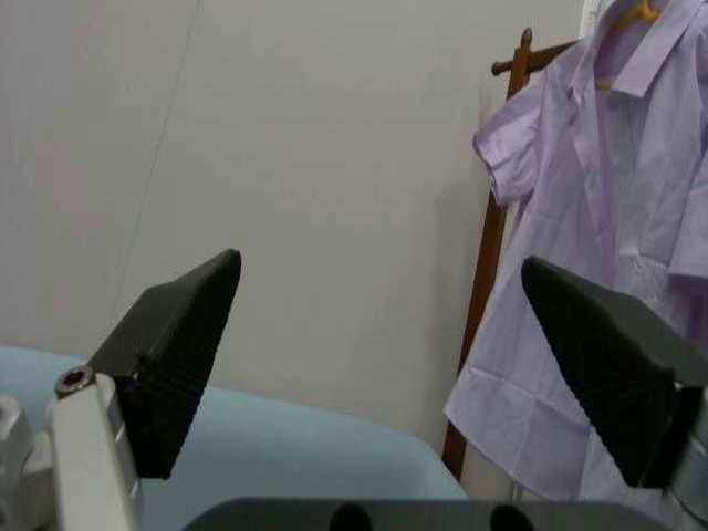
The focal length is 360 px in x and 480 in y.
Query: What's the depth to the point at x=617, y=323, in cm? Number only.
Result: 8.8
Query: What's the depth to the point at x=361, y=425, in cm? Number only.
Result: 69.9
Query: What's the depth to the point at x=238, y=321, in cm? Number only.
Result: 58.3
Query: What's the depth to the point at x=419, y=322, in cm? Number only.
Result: 81.7
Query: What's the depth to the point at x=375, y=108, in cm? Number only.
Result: 72.9
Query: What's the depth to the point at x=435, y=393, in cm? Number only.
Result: 86.4
